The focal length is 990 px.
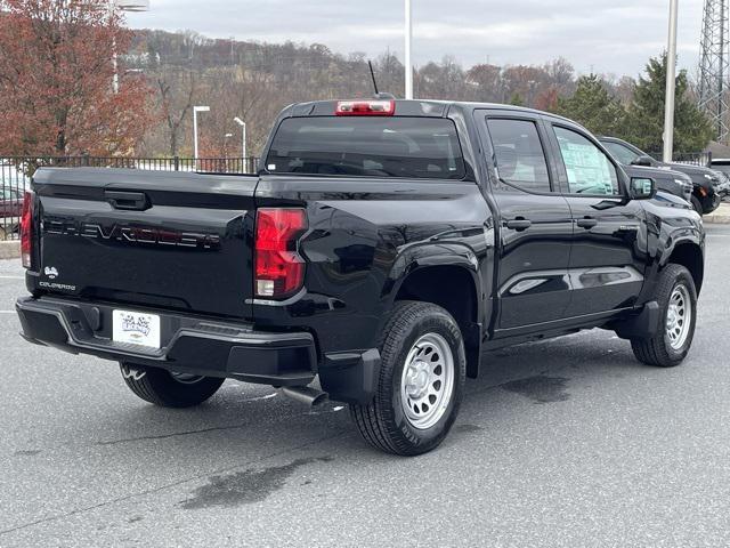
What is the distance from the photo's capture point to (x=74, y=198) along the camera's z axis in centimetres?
502

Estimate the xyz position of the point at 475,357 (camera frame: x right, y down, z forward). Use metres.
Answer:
(0.63, 0.48, 5.68)

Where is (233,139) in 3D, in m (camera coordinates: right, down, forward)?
(-8.79, -8.94, 66.31)

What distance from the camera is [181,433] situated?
18.4ft

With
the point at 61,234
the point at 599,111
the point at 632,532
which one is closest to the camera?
the point at 632,532

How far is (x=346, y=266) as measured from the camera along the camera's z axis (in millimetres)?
4699

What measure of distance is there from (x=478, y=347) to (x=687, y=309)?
282 cm

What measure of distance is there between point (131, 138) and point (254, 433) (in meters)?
16.0

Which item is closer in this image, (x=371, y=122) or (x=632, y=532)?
(x=632, y=532)

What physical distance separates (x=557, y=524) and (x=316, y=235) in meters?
1.65

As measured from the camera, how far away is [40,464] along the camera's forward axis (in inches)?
197

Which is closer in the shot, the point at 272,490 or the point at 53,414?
the point at 272,490

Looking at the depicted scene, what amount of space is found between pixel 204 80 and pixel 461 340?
71.3 m

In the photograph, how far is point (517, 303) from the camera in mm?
5953

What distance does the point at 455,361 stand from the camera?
17.7 ft

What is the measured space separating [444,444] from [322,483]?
0.95 meters

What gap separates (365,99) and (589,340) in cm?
357

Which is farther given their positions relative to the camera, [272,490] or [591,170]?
[591,170]

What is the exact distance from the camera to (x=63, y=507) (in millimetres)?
4363

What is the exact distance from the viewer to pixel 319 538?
4.03m

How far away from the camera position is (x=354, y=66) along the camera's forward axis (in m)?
63.4

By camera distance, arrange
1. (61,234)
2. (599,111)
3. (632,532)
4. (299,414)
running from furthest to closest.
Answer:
(599,111) → (299,414) → (61,234) → (632,532)

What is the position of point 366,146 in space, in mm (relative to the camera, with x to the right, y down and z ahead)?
(11, -786, 6141)
